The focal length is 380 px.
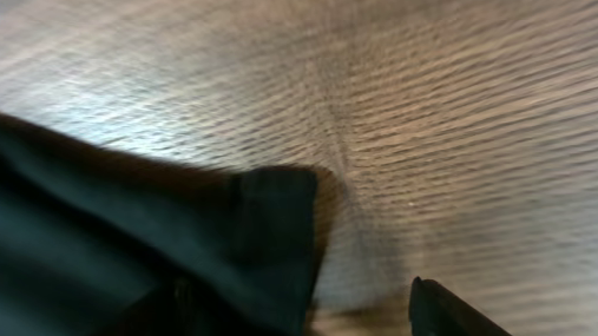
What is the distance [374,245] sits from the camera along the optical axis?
0.106 meters

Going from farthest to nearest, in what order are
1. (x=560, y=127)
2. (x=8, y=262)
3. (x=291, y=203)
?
(x=8, y=262) > (x=291, y=203) > (x=560, y=127)

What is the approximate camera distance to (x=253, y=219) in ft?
0.370

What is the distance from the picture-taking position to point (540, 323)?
100 mm

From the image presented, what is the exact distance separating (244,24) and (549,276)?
0.336ft

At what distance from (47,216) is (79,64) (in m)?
0.054

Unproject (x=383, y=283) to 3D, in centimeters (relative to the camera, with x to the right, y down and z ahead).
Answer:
(2.4, 3.2, 10.8)

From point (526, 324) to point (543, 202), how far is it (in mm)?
34

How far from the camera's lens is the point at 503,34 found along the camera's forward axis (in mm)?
87

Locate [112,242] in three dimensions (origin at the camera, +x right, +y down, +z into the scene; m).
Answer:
(-0.062, 0.025, 0.128)

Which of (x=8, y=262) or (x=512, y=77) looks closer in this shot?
(x=512, y=77)

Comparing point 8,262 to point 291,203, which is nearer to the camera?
point 291,203

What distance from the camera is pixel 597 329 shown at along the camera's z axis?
0.096 metres

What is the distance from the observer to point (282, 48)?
0.101m

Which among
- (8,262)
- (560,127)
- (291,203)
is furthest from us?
(8,262)

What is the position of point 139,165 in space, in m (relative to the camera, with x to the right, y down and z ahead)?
(-0.050, -0.001, 0.120)

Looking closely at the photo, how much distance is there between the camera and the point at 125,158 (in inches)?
4.77

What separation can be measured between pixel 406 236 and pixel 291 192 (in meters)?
0.033

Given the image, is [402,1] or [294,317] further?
[294,317]

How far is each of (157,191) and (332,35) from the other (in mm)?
71

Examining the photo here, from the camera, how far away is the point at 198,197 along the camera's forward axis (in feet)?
0.384

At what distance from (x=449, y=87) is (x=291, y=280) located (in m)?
0.069

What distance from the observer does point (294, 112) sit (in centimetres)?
10.4
